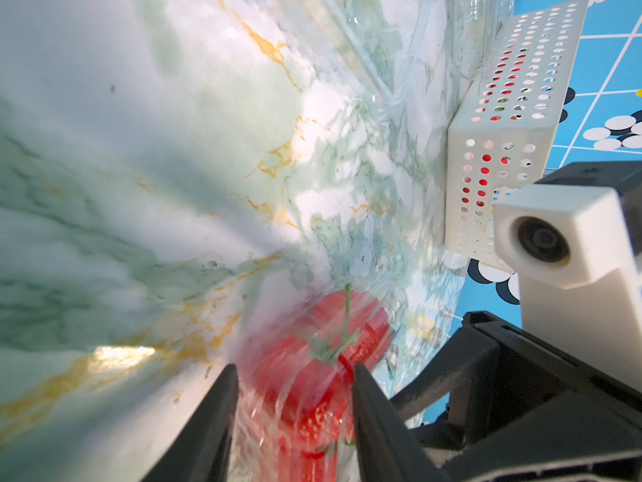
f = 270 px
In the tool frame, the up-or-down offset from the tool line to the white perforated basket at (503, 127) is 2.1 in up.
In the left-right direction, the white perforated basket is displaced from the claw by 7.4 in right.
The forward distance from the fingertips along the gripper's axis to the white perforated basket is 7.3 in.
